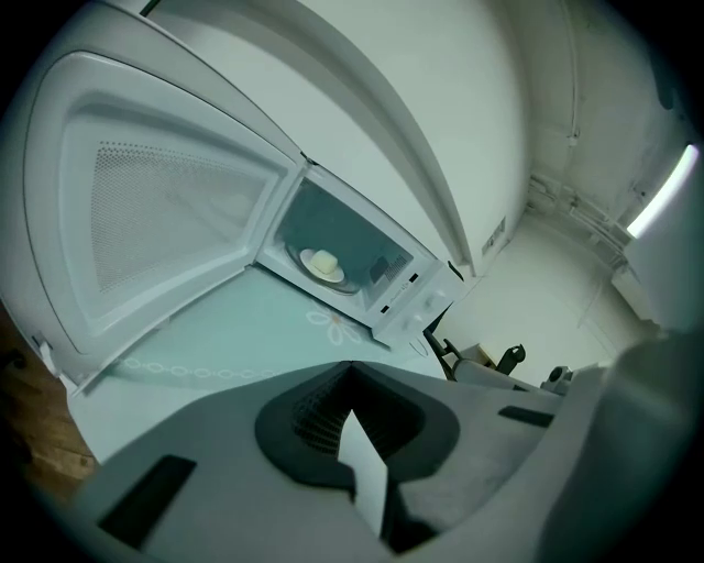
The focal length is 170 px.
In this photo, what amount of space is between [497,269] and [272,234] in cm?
312.9

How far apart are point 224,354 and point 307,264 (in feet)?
0.84

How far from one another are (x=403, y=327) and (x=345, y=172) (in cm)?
71.0

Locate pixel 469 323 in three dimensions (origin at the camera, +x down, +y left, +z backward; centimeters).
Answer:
(68.0, -185.7, -225.8)

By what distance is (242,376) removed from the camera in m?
0.17

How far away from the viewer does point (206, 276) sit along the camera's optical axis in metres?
0.19

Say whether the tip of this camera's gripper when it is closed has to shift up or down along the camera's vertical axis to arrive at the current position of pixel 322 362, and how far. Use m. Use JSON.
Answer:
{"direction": "down", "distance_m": 0.089}

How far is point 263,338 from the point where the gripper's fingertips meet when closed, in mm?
194

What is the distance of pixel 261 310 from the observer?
27.3cm

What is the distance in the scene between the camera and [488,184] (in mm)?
1000

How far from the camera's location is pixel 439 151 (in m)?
0.66

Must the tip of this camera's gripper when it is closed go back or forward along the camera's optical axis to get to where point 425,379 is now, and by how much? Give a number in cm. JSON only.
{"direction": "back", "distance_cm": 3.6}

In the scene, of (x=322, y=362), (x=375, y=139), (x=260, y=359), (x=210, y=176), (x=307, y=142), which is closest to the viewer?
(x=210, y=176)

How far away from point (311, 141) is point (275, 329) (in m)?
0.71

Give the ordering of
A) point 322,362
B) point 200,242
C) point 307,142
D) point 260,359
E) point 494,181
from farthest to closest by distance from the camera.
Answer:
point 494,181 → point 307,142 → point 322,362 → point 260,359 → point 200,242

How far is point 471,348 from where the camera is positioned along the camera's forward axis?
2.12 metres

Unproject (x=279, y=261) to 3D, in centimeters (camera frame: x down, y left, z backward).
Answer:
(-4.4, 15.8, -34.9)

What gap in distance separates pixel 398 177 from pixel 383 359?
2.983 feet

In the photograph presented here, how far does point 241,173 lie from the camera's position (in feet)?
0.51

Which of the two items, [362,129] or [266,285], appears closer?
[266,285]

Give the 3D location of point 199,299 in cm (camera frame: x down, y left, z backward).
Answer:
(2.8, 22.7, -19.7)

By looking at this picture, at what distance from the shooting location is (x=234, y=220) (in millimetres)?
207

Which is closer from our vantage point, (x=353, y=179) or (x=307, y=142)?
(x=307, y=142)

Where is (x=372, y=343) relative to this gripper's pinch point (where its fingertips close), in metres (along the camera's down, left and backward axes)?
(0.108, -0.046, -0.298)

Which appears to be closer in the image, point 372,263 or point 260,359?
point 260,359

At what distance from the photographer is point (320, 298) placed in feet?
1.29

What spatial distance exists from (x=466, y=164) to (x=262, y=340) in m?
1.30
